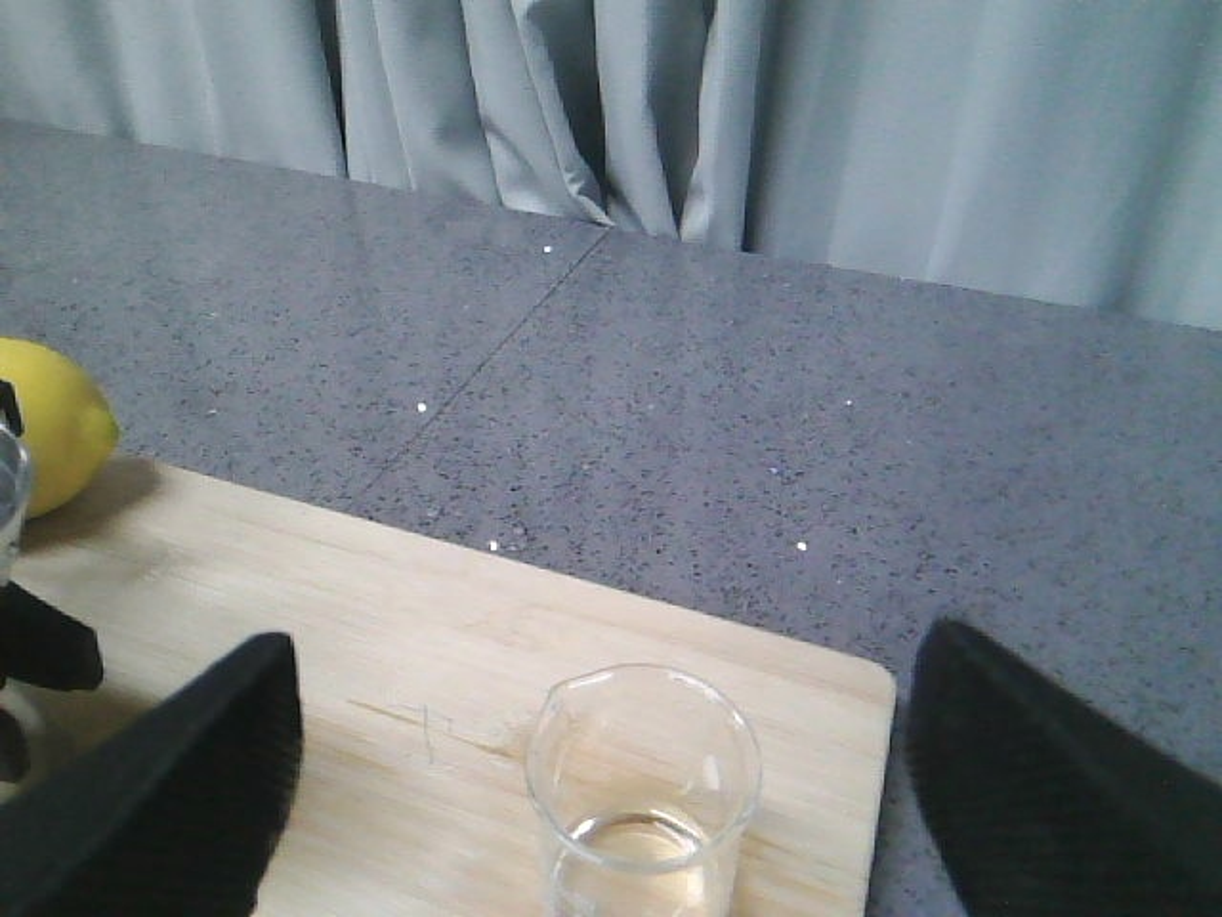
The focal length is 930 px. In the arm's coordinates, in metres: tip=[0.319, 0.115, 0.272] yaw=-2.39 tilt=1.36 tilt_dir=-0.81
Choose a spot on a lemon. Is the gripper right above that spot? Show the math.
Lemon: at (50, 421)
Where the gripper would land: below the picture
Offset right in the picture ≈ -0.187 m
Offset up in the picture ≈ 0.187 m
Picture right, in the arm's axes = (cos(yaw), sin(yaw)) = (cos(-2.39), sin(-2.39)) = (-0.731, -0.683)
Picture up, in the arm's axes = (-sin(yaw), cos(yaw)) = (0.683, -0.731)
Move = offset right * picture right + offset up * picture up = -0.187 * (-0.731, -0.683) + 0.187 * (0.683, -0.731) = (0.264, -0.009) m
Goal = tip + move = (0.319, 0.115) + (0.264, -0.009) = (0.583, 0.106) m
Length of the move = sqrt(0.264^2 + (-0.009)^2) = 0.264 m
Lined up (within 0.02 m)? 0.264 >= 0.02, so no
